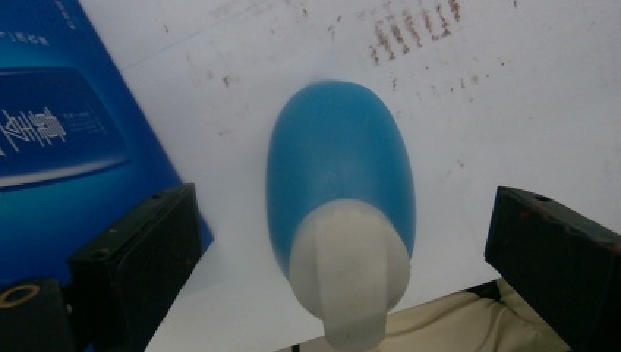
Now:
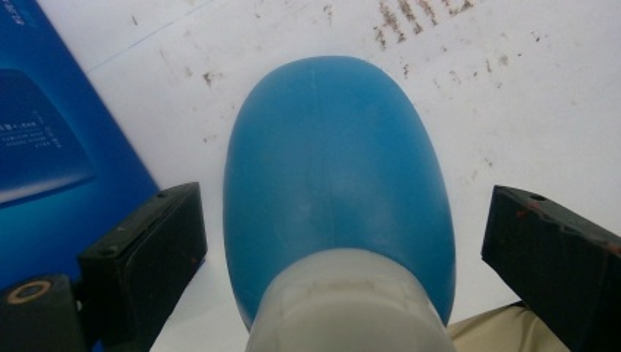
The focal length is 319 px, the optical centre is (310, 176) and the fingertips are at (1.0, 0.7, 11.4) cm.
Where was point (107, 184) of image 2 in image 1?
[139, 167]
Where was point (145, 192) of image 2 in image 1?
[167, 177]
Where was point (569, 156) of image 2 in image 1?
[526, 161]
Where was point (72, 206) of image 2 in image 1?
[115, 183]
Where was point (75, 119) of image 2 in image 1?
[114, 111]
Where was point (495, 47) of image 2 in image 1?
[468, 68]
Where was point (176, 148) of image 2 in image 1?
[195, 140]
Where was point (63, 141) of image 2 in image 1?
[108, 129]
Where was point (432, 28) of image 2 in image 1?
[418, 50]
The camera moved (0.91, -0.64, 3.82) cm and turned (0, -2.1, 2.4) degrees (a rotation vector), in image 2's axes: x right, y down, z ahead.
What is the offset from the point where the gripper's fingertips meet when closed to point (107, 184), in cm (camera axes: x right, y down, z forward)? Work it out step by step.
In image 1: (139, 167)
Lens distortion: small
Without the rotation = (139, 167) rotated by (0, 2.1, -2.4) degrees = (154, 174)
Parallax in x = 154 - 107 = 47 px
Pixels from centre = 154 - 310 = -156 px
Depth = (focal length * move right - pixels from centre * move ahead) / parallax = (319 * 0.91 - (-156) * 3.82) / 47 = (290.29 - (-595.92)) / 47 = 886.21 / 47 = 18.9 cm
Right of the camera = (x - centre x) * depth / focal length = (107 - 310) * 18.9 / 319 = -12.0 cm
Down from the camera = (y - centre y) * depth / focal length = (184 - 176) * 18.9 / 319 = 0.5 cm
From the fingertips = (right, down, depth) - fingertips = (-12.0, 0.5, 18.9) - (1.0, 0.7, 11.4) = (-13.0, -0.2, 7.5) cm
Would closing now pinch that exact spot? no
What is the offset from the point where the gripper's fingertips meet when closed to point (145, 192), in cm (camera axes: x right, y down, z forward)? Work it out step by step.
In image 1: (167, 177)
Lens distortion: small
Without the rotation = (167, 177) rotated by (0, 2.1, -2.4) degrees = (181, 183)
Parallax in x = 181 - 145 = 36 px
Pixels from centre = 181 - 310 = -129 px
Depth = (focal length * move right - pixels from centre * move ahead) / parallax = (319 * 0.91 - (-129) * 3.82) / 36 = (290.29 - (-492.78)) / 36 = 783.07 / 36 = 21.8 cm
Right of the camera = (x - centre x) * depth / focal length = (145 - 310) * 21.8 / 319 = -11.3 cm
Down from the camera = (y - centre y) * depth / focal length = (192 - 176) * 21.8 / 319 = 1.1 cm
From the fingertips = (right, down, depth) - fingertips = (-11.3, 1.1, 21.8) - (1.0, 0.7, 11.4) = (-12.3, 0.4, 10.4) cm
Would closing now pinch that exact spot? no
